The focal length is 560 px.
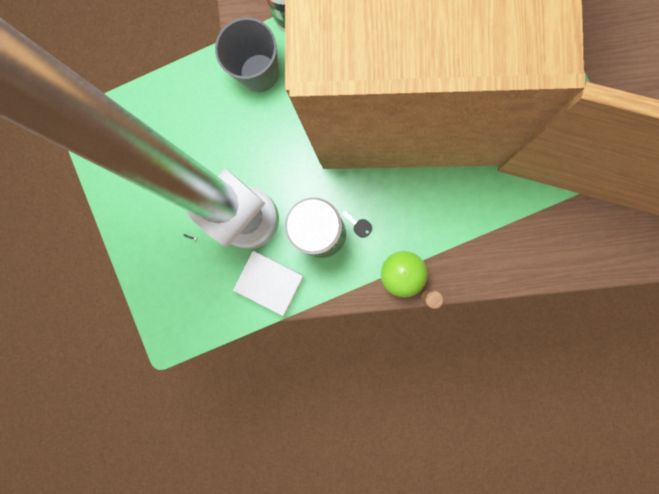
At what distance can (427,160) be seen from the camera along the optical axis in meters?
0.72

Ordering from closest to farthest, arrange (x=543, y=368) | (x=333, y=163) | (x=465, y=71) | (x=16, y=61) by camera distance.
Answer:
(x=16, y=61)
(x=465, y=71)
(x=333, y=163)
(x=543, y=368)

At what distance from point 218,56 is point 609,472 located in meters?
1.54

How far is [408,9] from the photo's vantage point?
0.46 m

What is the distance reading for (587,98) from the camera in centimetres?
44.5

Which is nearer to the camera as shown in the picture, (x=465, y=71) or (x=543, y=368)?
(x=465, y=71)

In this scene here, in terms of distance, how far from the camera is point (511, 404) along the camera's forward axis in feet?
5.26

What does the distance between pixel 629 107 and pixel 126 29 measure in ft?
5.50

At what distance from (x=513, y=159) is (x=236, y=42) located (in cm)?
38.4

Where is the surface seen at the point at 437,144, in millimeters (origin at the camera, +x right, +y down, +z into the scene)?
(121, -115, 632)

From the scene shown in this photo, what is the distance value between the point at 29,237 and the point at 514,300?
4.846 ft

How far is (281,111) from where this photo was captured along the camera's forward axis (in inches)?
30.70

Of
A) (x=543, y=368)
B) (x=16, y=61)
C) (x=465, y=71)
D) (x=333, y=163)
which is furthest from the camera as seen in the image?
(x=543, y=368)

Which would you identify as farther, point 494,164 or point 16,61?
point 494,164

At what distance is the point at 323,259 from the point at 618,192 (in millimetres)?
376

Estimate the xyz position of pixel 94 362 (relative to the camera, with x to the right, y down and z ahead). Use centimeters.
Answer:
(-71.2, 35.0, 170.5)

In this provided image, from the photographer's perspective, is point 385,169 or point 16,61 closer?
point 16,61

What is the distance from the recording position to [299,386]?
1653 millimetres

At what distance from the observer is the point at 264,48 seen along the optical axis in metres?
0.76

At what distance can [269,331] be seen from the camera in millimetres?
1669

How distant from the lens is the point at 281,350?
166.3 cm

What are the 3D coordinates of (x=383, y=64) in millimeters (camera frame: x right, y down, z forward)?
(44, -149, 459)

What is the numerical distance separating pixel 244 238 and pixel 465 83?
381 millimetres
